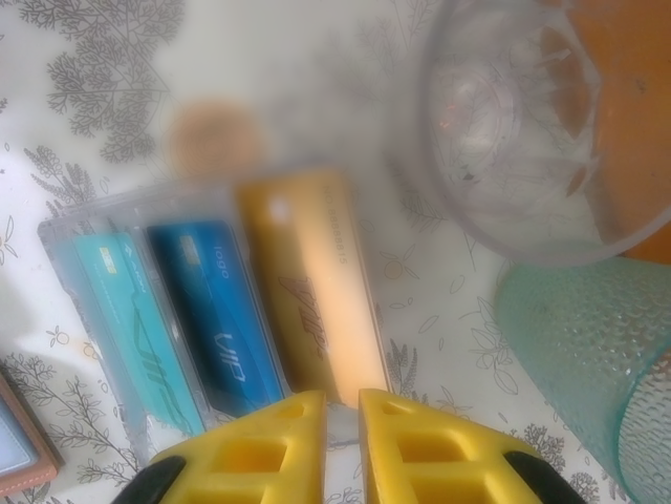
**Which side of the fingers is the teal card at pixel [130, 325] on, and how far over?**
Left: 8.5 centimetres

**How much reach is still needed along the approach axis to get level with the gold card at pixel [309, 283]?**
About 5.4 centimetres

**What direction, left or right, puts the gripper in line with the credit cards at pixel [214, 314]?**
Left

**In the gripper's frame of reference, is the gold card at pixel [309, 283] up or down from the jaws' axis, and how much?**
Up: 0.2 centimetres

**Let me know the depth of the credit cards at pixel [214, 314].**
About 15.2 centimetres

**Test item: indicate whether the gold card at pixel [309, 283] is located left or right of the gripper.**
Left

